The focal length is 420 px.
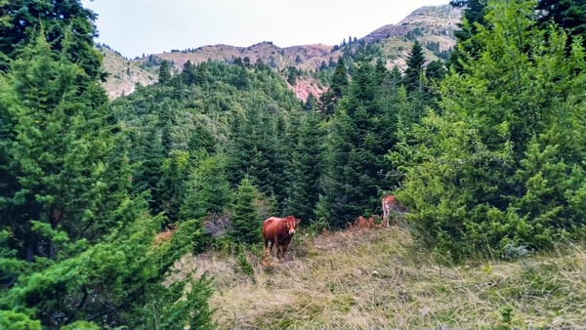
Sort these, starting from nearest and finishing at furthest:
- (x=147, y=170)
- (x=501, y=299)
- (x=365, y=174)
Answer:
1. (x=501, y=299)
2. (x=365, y=174)
3. (x=147, y=170)

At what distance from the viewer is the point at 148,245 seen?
4035 mm

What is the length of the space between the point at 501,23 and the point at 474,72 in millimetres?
941

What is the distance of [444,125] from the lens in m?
7.46

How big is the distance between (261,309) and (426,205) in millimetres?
3330

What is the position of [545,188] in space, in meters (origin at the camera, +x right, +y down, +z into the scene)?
(3.75, 0.36, 6.21)

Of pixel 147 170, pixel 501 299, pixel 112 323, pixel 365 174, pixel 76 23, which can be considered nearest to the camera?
pixel 112 323

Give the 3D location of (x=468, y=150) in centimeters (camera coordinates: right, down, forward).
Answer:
(296, -24, 706)

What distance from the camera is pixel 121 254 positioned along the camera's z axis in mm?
3309

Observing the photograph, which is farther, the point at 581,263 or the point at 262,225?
the point at 262,225

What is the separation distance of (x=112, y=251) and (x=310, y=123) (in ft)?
49.0

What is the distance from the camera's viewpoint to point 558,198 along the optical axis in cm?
649

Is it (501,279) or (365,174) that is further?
(365,174)

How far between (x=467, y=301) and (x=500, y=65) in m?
4.36

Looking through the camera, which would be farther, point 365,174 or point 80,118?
point 365,174

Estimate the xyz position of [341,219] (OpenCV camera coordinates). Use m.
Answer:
(1.74, 1.95, 15.02)

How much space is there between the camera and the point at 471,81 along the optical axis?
7430mm

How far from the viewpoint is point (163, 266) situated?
4.09 metres

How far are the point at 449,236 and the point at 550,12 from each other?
335 inches

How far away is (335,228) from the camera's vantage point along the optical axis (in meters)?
14.8

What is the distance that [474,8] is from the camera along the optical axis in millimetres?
18219

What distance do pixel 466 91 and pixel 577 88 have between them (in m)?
1.71

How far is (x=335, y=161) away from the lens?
623 inches
